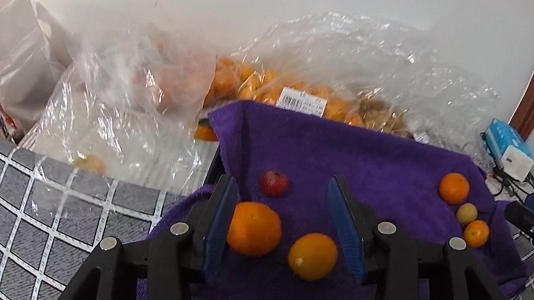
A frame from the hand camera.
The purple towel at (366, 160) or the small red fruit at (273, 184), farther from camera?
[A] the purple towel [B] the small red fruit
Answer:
[A] the purple towel
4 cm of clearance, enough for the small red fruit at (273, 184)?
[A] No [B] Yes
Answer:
[B] Yes
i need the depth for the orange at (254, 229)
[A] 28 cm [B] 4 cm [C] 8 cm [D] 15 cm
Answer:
[D] 15 cm
